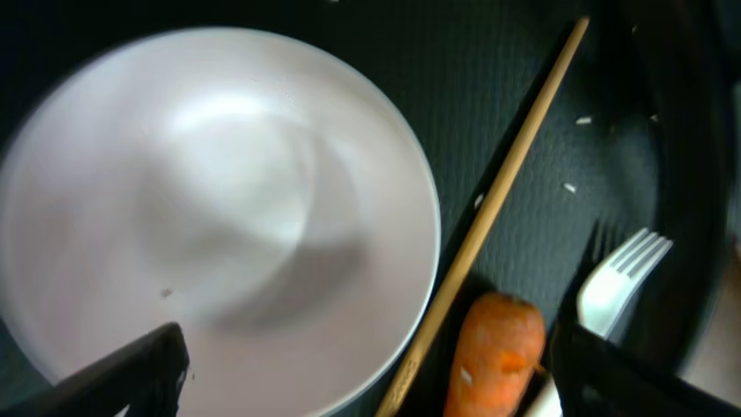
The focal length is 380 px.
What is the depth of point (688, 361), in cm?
18.5
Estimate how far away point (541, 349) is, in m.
0.159
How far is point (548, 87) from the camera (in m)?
0.162
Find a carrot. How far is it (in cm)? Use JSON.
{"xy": [503, 330], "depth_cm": 15.4}
